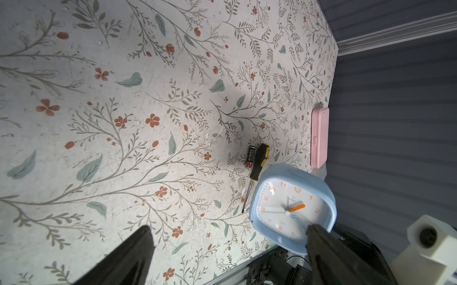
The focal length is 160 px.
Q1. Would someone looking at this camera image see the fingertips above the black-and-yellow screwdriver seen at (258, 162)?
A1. no

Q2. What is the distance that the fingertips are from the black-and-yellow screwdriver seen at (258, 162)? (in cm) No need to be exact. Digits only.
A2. 26

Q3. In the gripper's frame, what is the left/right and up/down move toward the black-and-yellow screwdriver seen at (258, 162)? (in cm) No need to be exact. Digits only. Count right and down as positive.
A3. [7, 10]

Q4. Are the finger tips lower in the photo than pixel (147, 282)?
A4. no

